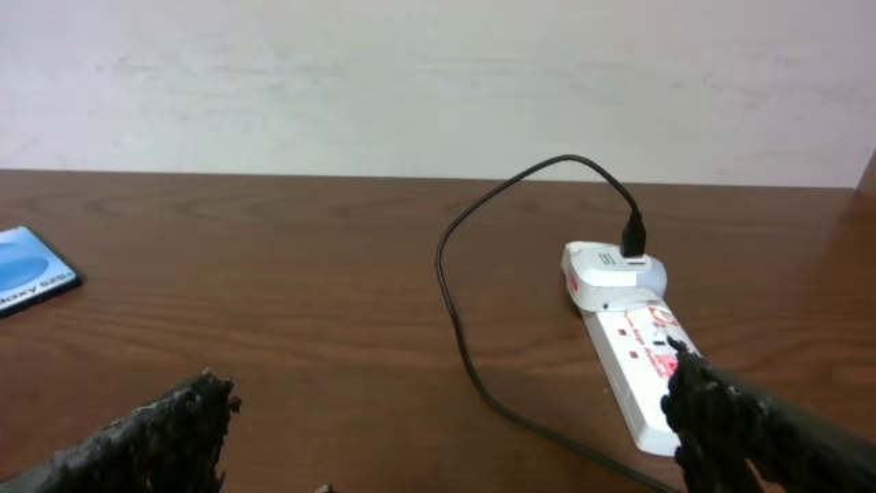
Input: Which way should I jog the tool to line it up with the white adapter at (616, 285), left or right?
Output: Right for the white adapter at (616, 285).
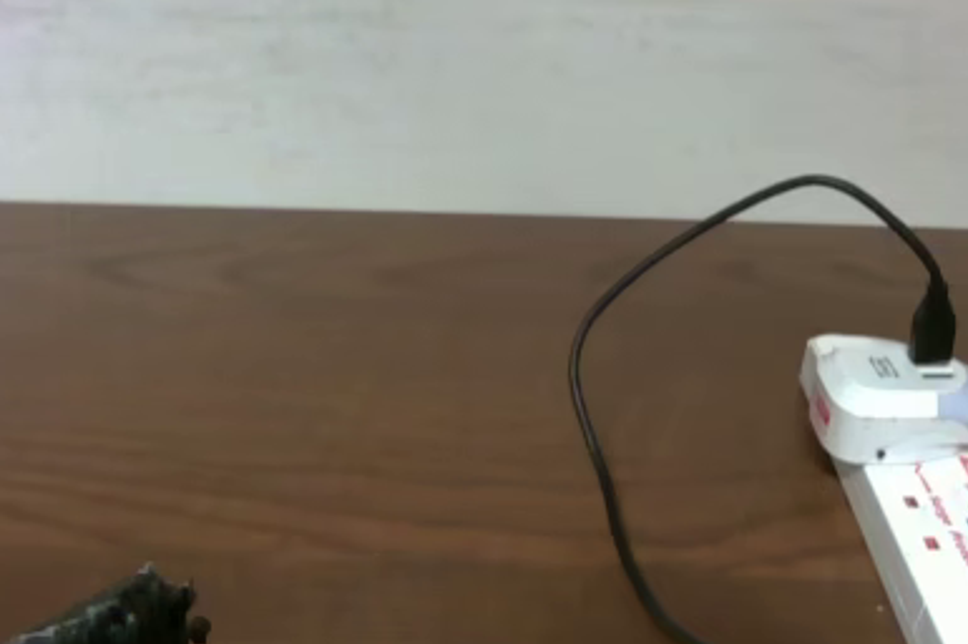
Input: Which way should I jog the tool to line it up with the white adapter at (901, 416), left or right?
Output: Right for the white adapter at (901, 416).
